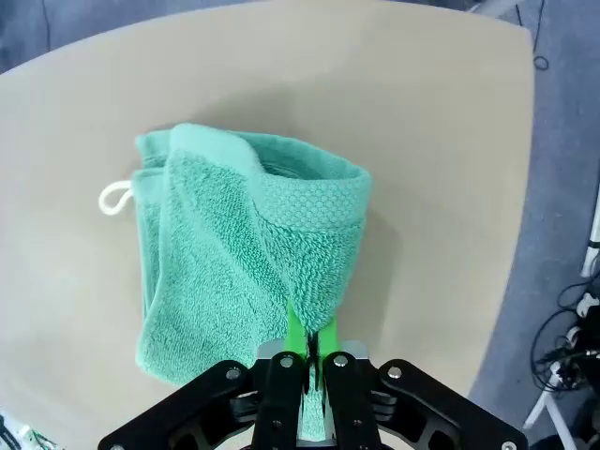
### how about the spot at (322, 292), is it farther than 7 inches from the camera
Answer yes or no.
no

### So how far away from us is the spot at (40, 393) in this picture (inches)?
approx. 14.3 inches

### Find the distance between the spot at (395, 85) and the spot at (40, 393). In inches, please.
approx. 23.2 inches

### Tell me how far into the scene the spot at (275, 374) sits, measured from the camera. In inches, please.
approx. 3.8 inches

### Which one is closer up, the spot at (331, 386) or the spot at (518, 138)?
the spot at (331, 386)

